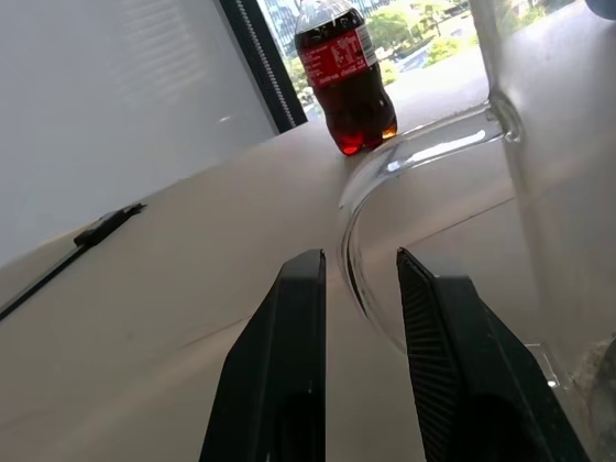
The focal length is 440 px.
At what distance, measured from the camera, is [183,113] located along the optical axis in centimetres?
79.3

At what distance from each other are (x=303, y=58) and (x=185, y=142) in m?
0.496

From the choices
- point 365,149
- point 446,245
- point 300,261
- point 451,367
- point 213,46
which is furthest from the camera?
point 213,46

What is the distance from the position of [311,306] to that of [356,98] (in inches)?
12.24

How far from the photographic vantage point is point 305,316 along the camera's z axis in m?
0.071

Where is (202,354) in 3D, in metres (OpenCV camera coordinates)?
(-0.049, 0.058, 0.205)

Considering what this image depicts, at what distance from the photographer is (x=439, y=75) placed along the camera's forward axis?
404mm

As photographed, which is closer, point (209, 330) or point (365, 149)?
point (209, 330)

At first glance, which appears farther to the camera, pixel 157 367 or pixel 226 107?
pixel 226 107

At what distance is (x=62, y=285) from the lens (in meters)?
0.395

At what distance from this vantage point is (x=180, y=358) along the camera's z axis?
0.690 ft

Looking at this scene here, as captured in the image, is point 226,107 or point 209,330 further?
point 226,107

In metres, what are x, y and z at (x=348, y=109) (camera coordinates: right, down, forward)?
(0.034, -0.102, 0.363)

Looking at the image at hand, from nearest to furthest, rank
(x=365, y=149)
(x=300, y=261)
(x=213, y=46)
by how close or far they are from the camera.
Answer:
(x=300, y=261), (x=365, y=149), (x=213, y=46)

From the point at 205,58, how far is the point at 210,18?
69mm

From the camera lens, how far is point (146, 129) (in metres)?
0.784

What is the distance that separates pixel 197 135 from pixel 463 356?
2.621ft

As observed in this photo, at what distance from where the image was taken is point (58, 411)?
0.697 ft

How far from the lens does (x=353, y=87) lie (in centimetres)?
35.3

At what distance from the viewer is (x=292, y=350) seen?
0.213 feet

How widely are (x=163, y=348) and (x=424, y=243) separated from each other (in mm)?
142

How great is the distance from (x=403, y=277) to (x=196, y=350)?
0.485ft

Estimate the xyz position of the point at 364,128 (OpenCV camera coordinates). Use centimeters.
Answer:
(4.8, -8.7, 36.7)
